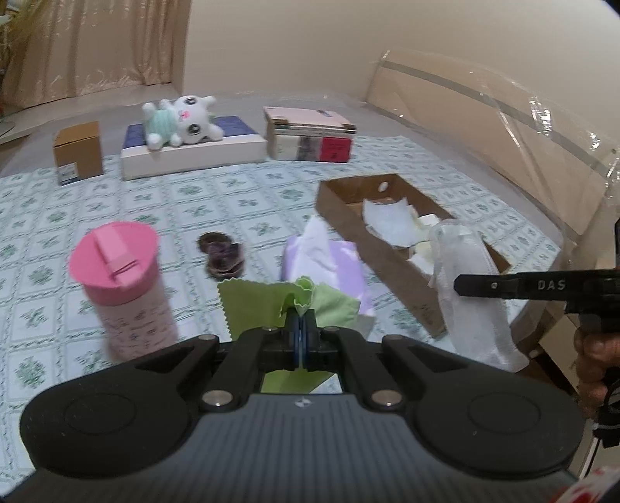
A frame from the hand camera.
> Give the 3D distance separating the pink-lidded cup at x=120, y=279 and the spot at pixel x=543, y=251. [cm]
98.2 centimetres
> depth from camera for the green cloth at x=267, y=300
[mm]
146 millimetres
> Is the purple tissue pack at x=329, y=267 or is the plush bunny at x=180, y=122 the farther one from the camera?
The plush bunny
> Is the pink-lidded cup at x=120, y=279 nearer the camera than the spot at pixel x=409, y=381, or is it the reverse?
The spot at pixel x=409, y=381
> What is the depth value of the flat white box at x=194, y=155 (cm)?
61.2 centimetres
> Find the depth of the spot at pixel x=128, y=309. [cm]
21.8 centimetres
